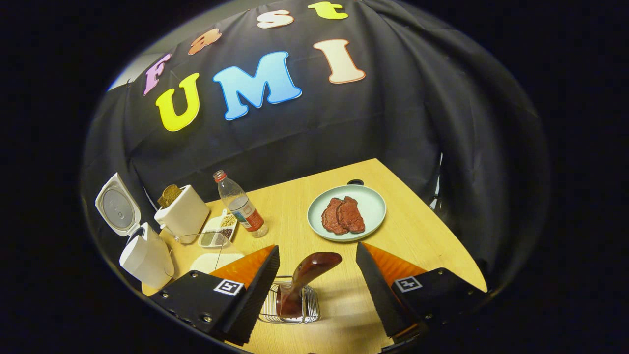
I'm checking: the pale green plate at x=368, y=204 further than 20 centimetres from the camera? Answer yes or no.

Yes.

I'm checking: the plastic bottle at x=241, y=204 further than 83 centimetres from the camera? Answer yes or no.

No.

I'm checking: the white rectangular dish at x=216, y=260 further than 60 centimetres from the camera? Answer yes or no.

No.

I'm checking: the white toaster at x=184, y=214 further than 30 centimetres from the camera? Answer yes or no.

Yes.

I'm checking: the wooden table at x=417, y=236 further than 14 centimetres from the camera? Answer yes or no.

Yes.

